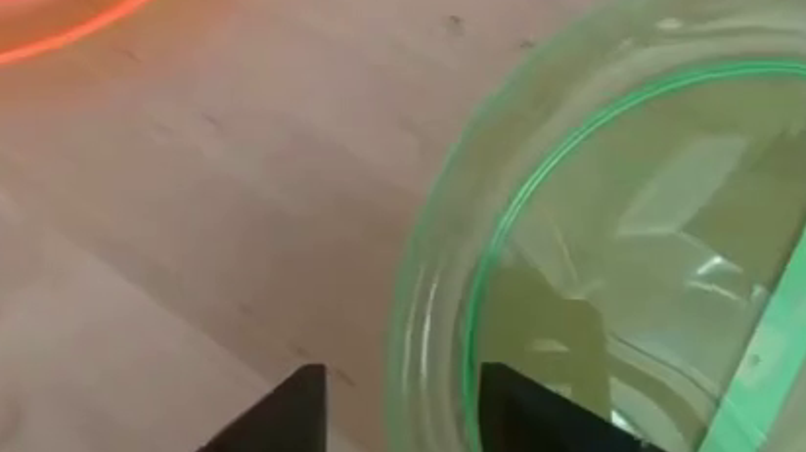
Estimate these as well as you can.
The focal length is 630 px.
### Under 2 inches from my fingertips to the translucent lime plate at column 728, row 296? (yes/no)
no

